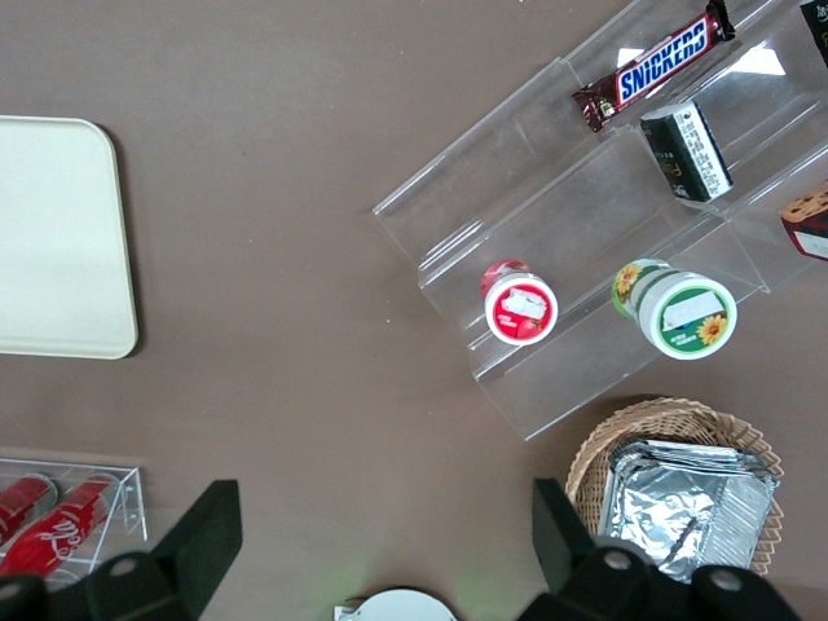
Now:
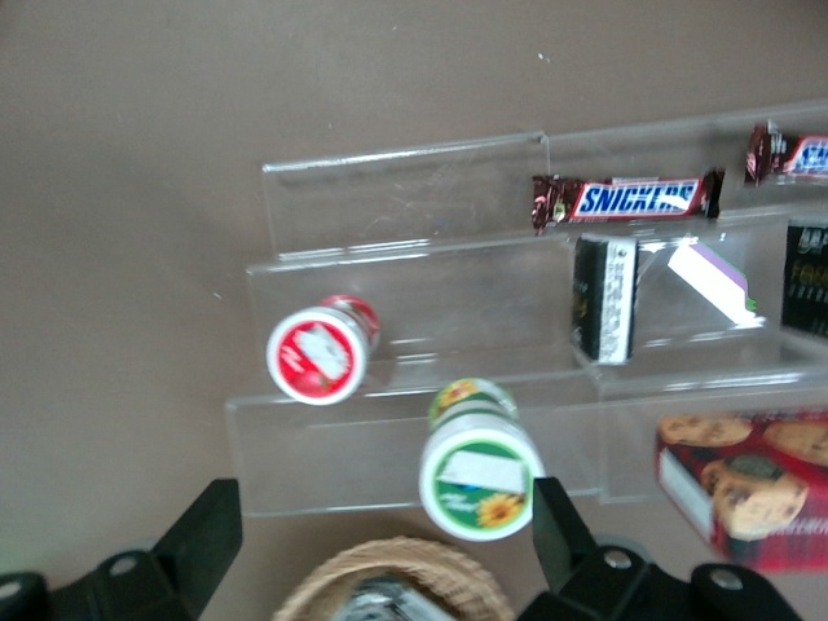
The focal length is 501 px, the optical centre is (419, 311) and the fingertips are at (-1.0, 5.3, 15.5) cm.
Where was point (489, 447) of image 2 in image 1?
[685, 293]
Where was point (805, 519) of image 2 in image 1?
out of view
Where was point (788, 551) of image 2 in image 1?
out of view
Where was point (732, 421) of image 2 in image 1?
out of view
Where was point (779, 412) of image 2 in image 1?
out of view
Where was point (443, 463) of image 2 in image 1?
[661, 320]
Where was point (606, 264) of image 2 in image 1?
[679, 130]
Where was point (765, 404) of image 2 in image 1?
out of view
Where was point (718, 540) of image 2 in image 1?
out of view
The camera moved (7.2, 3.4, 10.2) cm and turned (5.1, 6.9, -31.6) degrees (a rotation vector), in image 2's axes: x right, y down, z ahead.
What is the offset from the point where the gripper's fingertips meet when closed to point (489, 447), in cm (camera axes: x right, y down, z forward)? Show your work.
Same point in image 1: (685, 293)
Lens distortion: small
With the camera's turn undone = (685, 293) rotated by (-5.1, -6.9, 31.6) degrees = (577, 456)
Disparity in x = 577 - 489 = 88 px
Pixels from centre = 577 - 419 = 158 px
Depth = (focal length * move right - pixels from centre * move ahead) / disparity = (501 * 7.2 - 158 * 10.2) / 88 = (3607.2 - 1611.6) / 88 = 1995.6 / 88 = 22.7 cm
Right of the camera = (x - centre x) * depth / focal length = (489 - 419) * 22.7 / 501 = 3.2 cm
Down from the camera = (y - centre y) * depth / focal length = (447 - 311) * 22.7 / 501 = 6.2 cm
From the fingertips = (right, down, depth) - fingertips = (3.2, 6.2, 22.7) - (-1.0, 5.3, 15.5) = (4.2, 0.9, 7.2) cm
Would closing now pinch that exact spot? no
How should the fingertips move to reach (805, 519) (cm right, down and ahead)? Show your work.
Same point in image 1: out of view, so can't triangulate
Estimated depth: about 21.6 cm
Right of the camera: about 16.8 cm
Down from the camera: about 9.1 cm
From the fingertips = (right, down, depth) - fingertips = (16.8, 9.1, 21.6) - (-1.0, 5.3, 15.5) = (17.8, 3.8, 6.1) cm
Would closing now pinch that exact spot? no
